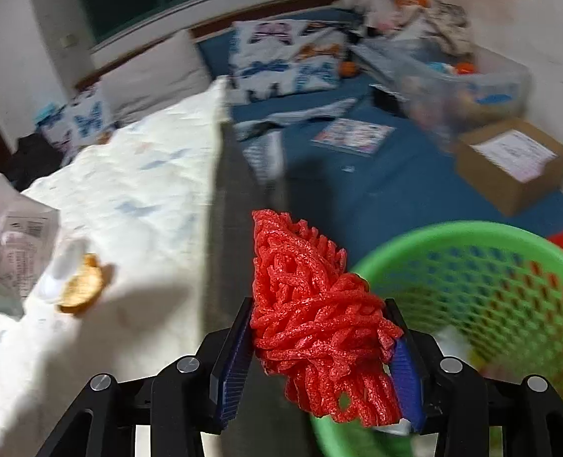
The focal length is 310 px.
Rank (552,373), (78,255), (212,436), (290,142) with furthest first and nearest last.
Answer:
(290,142) > (78,255) > (552,373) > (212,436)

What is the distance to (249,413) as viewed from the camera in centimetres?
21.5

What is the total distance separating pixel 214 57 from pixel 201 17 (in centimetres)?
81.2

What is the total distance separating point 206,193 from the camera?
1.118ft

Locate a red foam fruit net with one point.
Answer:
(316, 306)

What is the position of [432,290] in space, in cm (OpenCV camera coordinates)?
(16.4, 6.9, 30.2)

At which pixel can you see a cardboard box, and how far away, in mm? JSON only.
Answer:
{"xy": [514, 161], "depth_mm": 577}

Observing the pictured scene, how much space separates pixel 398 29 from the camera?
100.4 cm

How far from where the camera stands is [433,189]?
670 millimetres

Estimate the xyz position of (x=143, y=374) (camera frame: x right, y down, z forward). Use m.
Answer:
(-0.110, 0.111, 0.200)

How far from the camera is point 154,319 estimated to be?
23.4 cm

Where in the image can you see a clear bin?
(460, 82)

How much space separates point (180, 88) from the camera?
1424 mm

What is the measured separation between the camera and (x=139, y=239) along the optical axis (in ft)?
1.038

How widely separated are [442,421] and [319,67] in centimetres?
148.7

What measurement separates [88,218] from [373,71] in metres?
1.279

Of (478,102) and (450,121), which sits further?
(450,121)

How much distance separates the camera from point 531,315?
0.800 ft

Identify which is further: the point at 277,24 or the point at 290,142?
the point at 277,24

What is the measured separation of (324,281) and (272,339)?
0.026m
